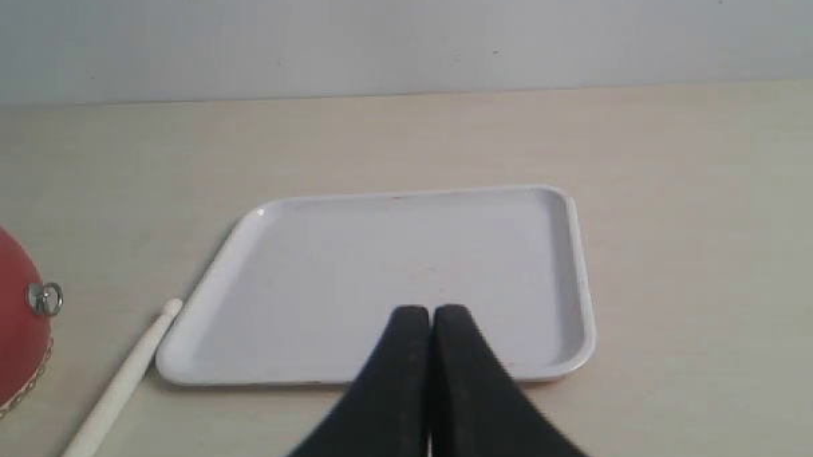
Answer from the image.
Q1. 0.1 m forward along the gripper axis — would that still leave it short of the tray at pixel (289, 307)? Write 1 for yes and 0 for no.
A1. 1

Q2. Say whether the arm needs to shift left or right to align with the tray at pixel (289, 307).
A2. Left, as far as I can tell.

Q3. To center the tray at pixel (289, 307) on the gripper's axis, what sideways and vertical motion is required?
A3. It's 0.088 m left and 0.164 m down.

